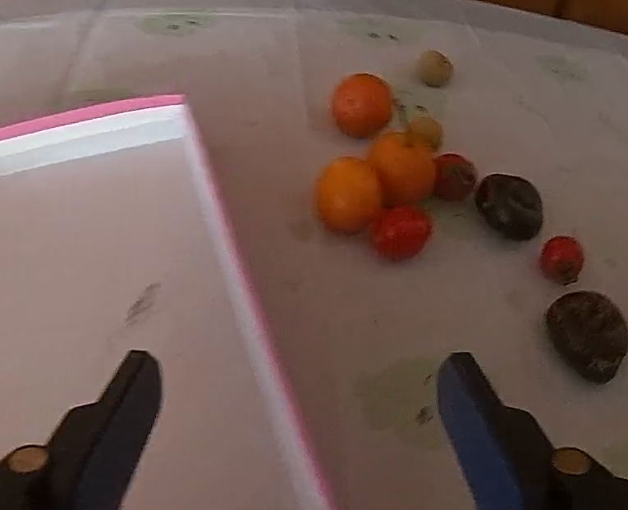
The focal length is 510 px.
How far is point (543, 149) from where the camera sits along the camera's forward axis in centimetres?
34.2

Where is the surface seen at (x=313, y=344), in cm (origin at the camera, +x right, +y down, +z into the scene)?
(0.0, 4.0, 22.4)

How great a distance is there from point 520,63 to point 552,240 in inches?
9.17

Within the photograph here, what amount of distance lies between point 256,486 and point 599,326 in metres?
0.178

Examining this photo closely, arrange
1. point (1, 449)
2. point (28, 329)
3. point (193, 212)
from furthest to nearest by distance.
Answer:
point (193, 212) → point (28, 329) → point (1, 449)

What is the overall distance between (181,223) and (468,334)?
6.03 inches

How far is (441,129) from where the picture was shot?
12.22 inches

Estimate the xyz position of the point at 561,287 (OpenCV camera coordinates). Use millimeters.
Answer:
(143, 20, 266)

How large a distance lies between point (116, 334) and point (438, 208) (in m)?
0.189

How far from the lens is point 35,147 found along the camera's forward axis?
247mm

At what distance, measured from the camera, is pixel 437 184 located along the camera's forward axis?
280 mm

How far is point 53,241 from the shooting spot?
0.229m

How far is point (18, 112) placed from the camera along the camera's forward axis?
11.25 inches

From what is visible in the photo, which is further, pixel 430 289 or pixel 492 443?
pixel 430 289

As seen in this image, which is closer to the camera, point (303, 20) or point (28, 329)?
point (28, 329)

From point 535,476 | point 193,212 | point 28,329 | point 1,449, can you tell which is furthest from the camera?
point 193,212

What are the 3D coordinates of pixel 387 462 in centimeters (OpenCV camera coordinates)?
(3.1, 8.6, 19.6)

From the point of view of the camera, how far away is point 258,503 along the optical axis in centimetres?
17.5

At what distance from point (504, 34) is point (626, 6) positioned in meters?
0.230

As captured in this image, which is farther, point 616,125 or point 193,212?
point 616,125

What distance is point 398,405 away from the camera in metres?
0.213

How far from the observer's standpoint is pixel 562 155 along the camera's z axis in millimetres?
342

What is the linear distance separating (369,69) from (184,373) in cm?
26.8
